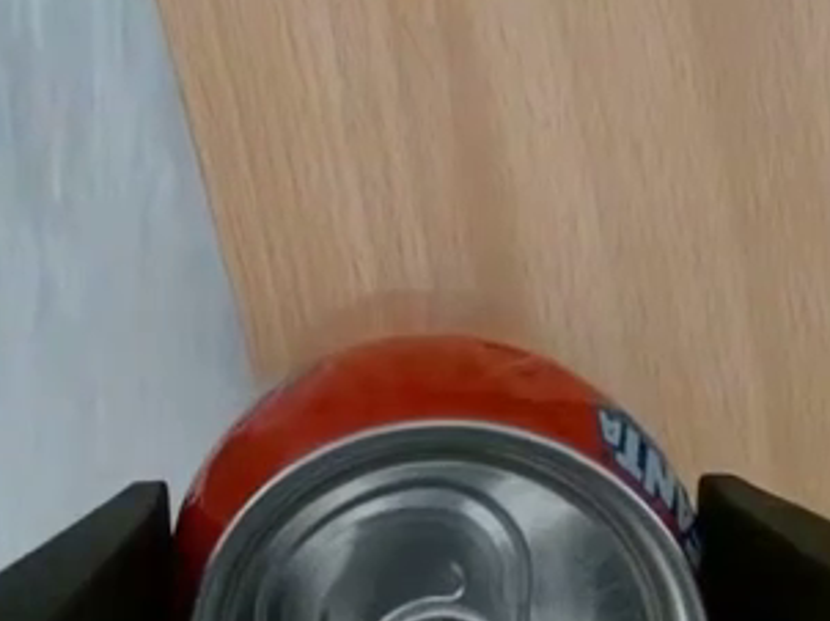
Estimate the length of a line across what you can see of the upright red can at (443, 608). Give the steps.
Real span ≈ 5.5 cm
Edge pixels: (177, 608), (702, 608)
Span in pixels = 702 − 177 = 525 px
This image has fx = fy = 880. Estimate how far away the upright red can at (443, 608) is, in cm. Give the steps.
Distance from the camera = focal length × real span ÷ span in pixels = 880 × 5.5 ÷ 525 = 9.2 cm
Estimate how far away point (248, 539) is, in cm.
9.0
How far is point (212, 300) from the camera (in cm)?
25.6
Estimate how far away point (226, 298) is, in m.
0.256
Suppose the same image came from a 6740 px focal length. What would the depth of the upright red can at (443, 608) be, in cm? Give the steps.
Distance from the camera = focal length × real span ÷ span in pixels = 6740 × 5.5 ÷ 525 = 70.6 cm
